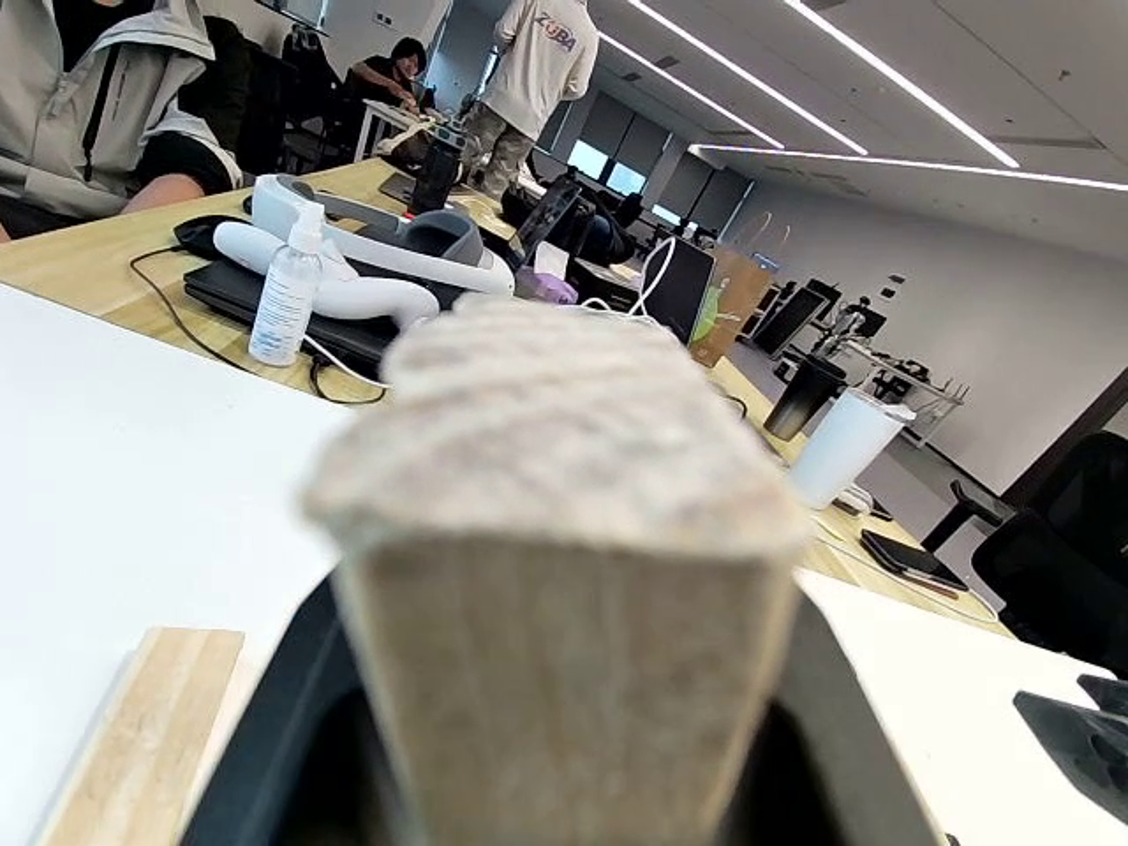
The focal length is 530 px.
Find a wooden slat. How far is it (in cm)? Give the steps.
Location: (131, 783)
Edge pixels: (103, 719), (196, 768)
Size in pixels = √((196 − 103)² + (768 − 719)²) = 105 px
Real size ≈ 3.5 cm
Distance from the camera = focal length × real size / size in pixels = 530 × 3.5 / 105 = 17.7 cm
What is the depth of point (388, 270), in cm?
55.7
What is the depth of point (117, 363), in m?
0.353
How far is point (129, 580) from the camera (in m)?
0.241
